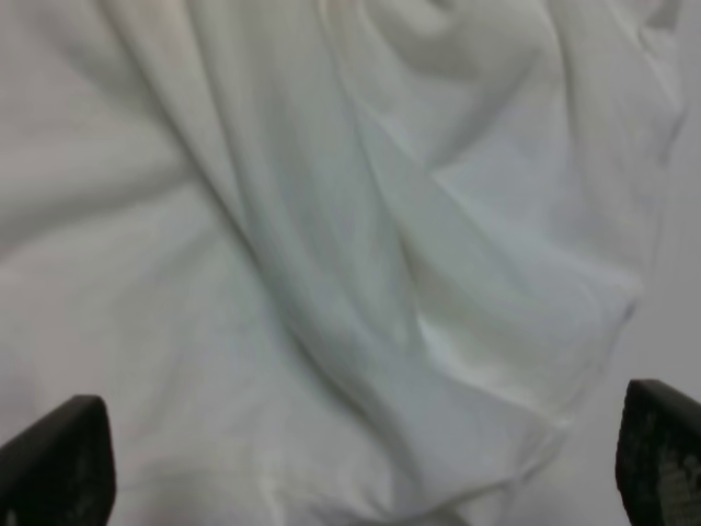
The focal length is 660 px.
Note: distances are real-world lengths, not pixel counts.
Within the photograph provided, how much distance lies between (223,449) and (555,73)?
0.412 feet

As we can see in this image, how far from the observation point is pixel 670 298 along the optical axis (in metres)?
0.177

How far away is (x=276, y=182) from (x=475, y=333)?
6.4 cm

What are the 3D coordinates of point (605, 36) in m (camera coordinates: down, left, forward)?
(-0.059, -0.065, 0.170)

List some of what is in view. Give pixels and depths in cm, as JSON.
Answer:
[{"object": "white short sleeve", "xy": [330, 242], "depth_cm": 15.8}]

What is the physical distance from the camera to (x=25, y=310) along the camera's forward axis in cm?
15.4

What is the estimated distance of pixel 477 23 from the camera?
0.537 ft

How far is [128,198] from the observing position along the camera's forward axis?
0.155m

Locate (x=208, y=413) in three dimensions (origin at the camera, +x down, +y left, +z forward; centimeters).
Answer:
(3.6, 3.4, 16.1)

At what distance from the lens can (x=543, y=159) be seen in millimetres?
172

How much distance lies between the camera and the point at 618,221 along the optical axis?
0.573 ft

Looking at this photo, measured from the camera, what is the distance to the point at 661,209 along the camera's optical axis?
0.574 feet

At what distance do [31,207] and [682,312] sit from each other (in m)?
0.166

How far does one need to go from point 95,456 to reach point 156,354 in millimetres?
54

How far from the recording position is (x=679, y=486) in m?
0.102
